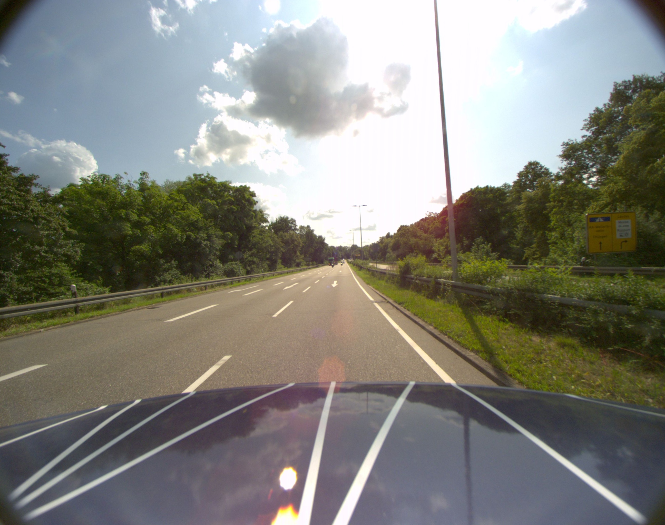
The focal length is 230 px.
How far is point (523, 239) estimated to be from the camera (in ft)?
127

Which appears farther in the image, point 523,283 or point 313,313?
point 313,313

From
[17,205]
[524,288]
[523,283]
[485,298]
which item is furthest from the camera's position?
[17,205]

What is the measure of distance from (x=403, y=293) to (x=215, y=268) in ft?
68.9

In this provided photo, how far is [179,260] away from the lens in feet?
71.0

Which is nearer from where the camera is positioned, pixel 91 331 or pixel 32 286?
pixel 91 331

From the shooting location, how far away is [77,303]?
8.30 m

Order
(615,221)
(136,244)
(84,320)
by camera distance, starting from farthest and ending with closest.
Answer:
(136,244), (615,221), (84,320)

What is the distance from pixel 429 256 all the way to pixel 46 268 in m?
46.3

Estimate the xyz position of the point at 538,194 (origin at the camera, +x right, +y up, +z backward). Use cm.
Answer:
(2925, 1009, -3336)

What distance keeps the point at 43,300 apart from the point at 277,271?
2899 cm

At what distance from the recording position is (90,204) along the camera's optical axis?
15449 mm

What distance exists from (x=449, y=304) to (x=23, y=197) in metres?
16.0

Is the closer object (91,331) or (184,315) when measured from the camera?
(91,331)

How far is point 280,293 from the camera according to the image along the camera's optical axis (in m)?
14.0

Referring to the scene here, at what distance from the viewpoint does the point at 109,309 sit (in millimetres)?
10268

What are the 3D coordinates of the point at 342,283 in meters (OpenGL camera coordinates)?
(0.68, -1.47, -18.79)

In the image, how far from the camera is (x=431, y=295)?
26.7 feet

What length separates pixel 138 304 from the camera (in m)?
11.8

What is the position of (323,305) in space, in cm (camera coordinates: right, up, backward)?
(-41, -161, -924)

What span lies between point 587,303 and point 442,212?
7465 cm

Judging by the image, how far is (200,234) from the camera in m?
22.4

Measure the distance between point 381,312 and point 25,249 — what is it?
15128 millimetres
